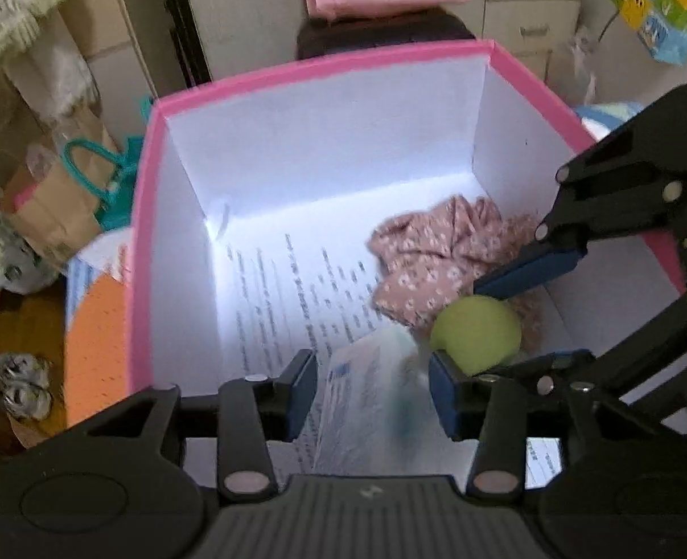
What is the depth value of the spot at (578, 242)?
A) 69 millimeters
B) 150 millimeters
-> B)
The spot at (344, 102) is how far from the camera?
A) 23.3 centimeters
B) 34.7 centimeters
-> A)
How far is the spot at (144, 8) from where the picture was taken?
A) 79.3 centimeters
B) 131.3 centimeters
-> A)
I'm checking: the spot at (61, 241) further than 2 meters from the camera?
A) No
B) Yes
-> A)
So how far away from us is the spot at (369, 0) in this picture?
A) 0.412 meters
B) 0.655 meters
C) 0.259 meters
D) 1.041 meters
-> B)
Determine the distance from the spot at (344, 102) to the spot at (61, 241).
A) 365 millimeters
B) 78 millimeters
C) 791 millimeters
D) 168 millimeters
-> C)
